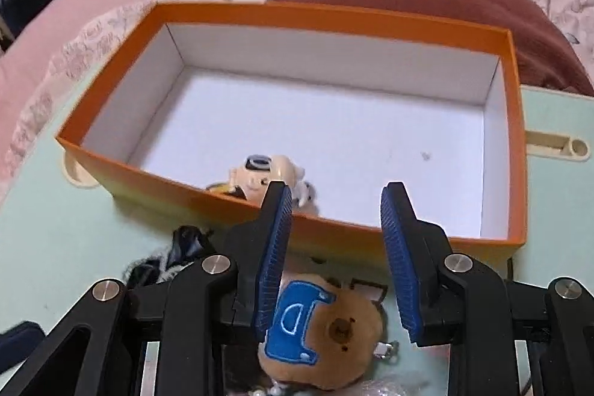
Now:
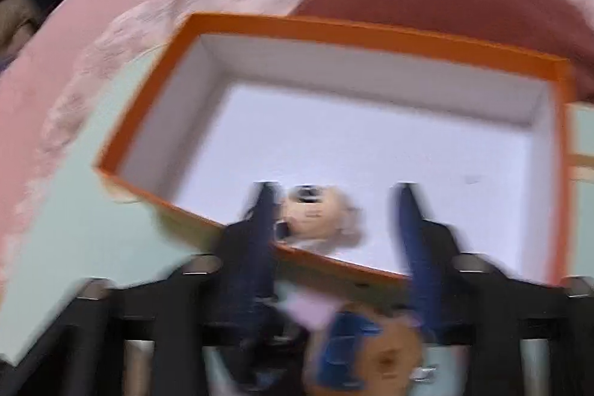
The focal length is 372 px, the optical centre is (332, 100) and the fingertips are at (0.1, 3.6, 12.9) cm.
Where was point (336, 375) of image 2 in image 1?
[289, 347]
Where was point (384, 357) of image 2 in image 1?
[338, 326]
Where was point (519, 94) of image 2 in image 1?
[472, 72]
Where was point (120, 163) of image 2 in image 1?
[82, 136]
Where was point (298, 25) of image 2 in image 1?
[258, 10]
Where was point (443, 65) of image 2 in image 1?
[397, 44]
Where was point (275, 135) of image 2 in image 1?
[233, 119]
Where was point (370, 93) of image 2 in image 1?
[327, 78]
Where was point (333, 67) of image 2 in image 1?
[290, 51]
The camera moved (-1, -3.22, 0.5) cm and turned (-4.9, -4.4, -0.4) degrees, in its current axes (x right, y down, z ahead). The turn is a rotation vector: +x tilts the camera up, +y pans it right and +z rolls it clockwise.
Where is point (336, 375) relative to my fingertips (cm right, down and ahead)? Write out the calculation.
Match in image 1: (289, 347)
Lens distortion: too large to triangulate
Depth ≈ 13.4 cm
Right of the camera ≈ 0.2 cm
Down from the camera ≈ 12.4 cm
From the fingertips = (right, down, depth) - fingertips = (0.2, 12.4, 13.4) - (0.1, 3.6, 12.9) = (0.1, 8.8, 0.5) cm
Would the fingertips close on that exact spot? no
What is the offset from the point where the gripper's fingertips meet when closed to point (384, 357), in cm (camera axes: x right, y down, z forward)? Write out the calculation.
Match in image 1: (338, 326)
Lens distortion: too large to triangulate
Depth ≈ 13.7 cm
Right of the camera ≈ 2.4 cm
Down from the camera ≈ 11.6 cm
From the fingertips = (right, down, depth) - fingertips = (2.4, 11.6, 13.7) - (0.1, 3.6, 12.9) = (2.3, 8.0, 0.8) cm
Would the fingertips close on that exact spot? no
